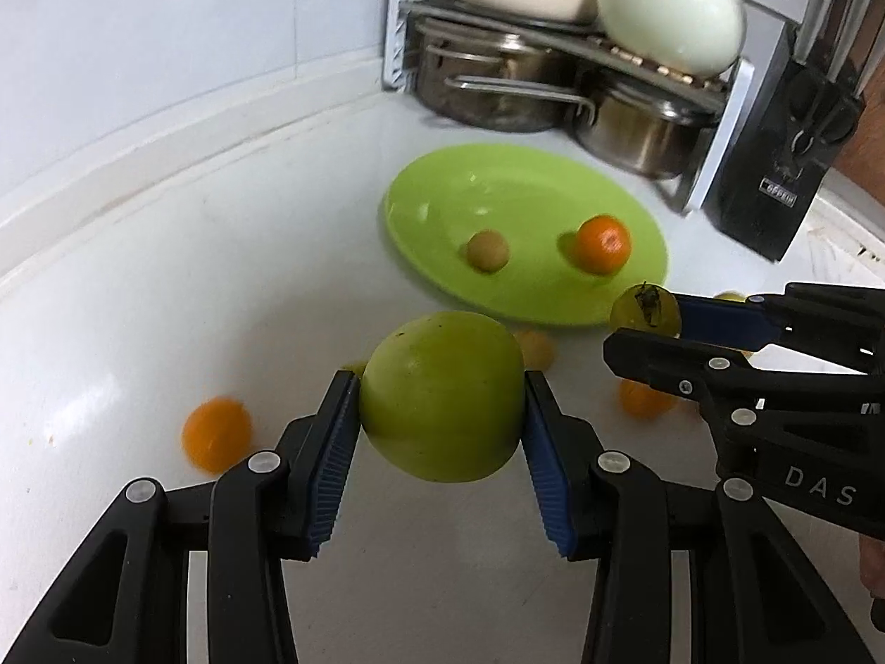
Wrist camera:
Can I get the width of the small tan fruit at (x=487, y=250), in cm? About 2.9 cm, judging by the image.
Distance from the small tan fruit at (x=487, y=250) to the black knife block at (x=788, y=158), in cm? Somewhere around 31.8 cm.
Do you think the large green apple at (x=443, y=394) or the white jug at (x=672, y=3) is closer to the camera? The large green apple, by the look of it.
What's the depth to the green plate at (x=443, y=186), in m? About 0.354 m from the camera.
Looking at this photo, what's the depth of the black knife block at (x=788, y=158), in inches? It's 11.9 in away.
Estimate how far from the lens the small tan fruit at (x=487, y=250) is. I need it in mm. Its depth is about 275 mm.
